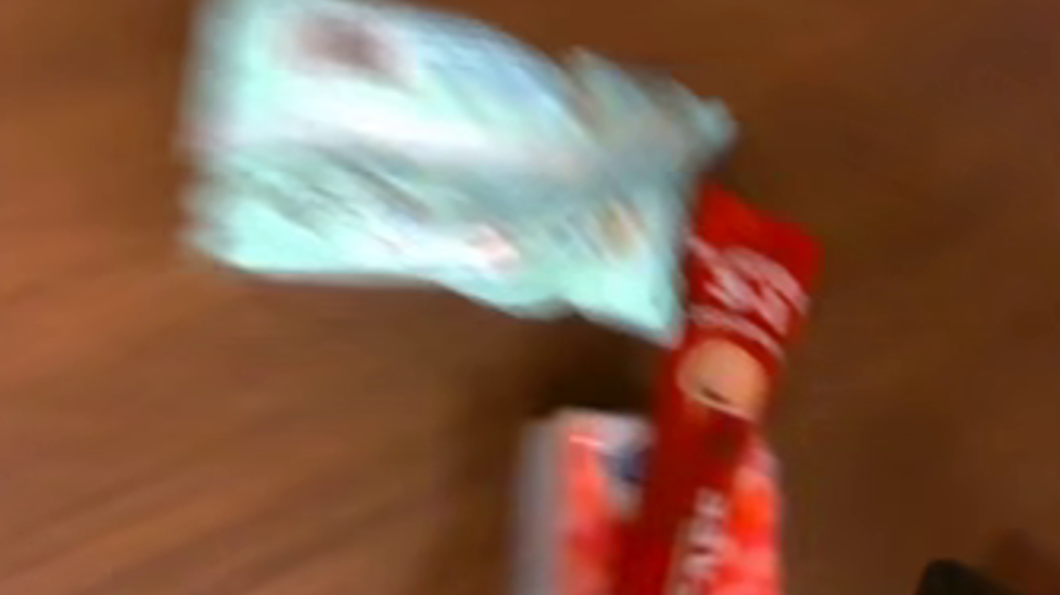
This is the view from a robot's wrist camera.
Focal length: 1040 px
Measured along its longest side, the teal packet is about 124 mm.
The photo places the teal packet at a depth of 219 mm.
